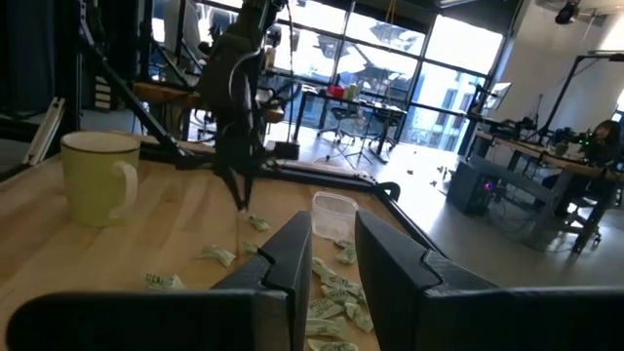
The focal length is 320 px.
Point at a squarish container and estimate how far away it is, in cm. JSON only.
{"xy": [334, 208], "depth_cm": 58.3}
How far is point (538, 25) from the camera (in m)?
4.015
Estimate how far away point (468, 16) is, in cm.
427.7
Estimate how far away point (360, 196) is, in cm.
81.0
